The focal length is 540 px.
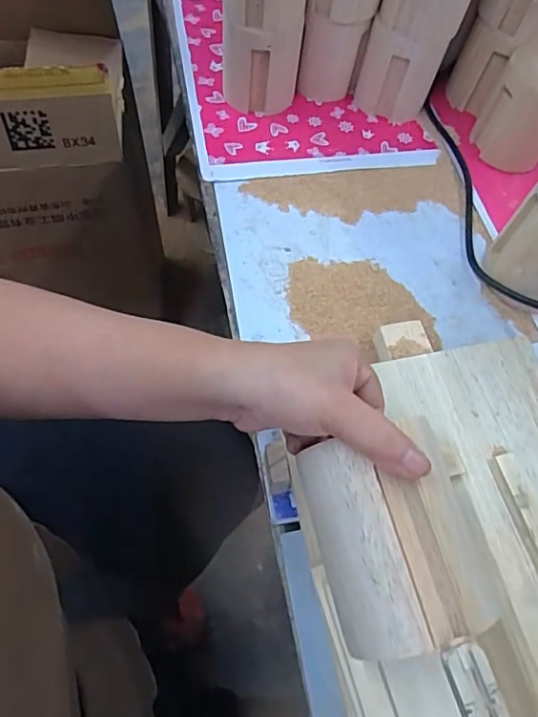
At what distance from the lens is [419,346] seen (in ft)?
1.391

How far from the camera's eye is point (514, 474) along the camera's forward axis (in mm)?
378

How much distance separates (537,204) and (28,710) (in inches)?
17.04

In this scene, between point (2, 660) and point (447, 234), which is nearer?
point (2, 660)

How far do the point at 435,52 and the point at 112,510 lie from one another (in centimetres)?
51.6

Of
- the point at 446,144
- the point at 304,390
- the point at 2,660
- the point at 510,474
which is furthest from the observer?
the point at 446,144

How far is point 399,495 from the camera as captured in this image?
28.7 centimetres

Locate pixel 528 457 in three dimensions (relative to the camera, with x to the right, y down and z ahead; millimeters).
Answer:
(182, 65, 391)

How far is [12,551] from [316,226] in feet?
1.197

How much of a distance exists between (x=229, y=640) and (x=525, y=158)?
0.867 m

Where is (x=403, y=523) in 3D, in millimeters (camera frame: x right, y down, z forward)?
(68, 79, 285)

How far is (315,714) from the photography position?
358 millimetres

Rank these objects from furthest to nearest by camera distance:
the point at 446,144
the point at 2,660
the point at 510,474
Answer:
the point at 446,144
the point at 510,474
the point at 2,660

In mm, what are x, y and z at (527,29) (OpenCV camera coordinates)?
(255, -326, 482)

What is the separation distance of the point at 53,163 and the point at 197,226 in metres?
0.675

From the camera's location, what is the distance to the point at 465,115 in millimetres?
575

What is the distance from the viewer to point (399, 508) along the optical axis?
0.939 ft

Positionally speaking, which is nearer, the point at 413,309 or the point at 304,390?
the point at 304,390

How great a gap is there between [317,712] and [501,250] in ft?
1.216

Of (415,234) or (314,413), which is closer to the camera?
(314,413)

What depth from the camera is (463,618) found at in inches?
10.61

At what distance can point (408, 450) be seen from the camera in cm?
27.4

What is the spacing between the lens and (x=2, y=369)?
286 mm
